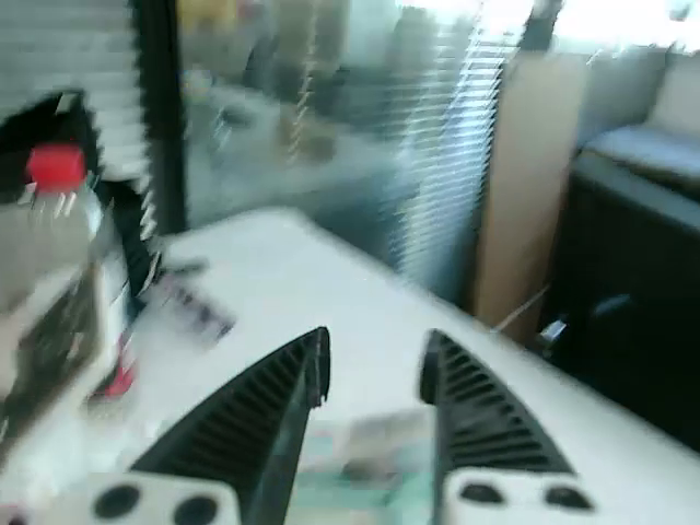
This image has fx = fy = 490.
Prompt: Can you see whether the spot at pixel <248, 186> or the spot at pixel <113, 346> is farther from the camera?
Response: The spot at pixel <248, 186>

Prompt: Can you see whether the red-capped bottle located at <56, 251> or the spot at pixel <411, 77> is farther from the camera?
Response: The spot at pixel <411, 77>

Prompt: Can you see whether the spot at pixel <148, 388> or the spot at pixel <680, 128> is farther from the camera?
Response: The spot at pixel <680, 128>

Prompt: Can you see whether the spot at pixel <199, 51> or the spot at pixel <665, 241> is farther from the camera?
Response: The spot at pixel <199, 51>

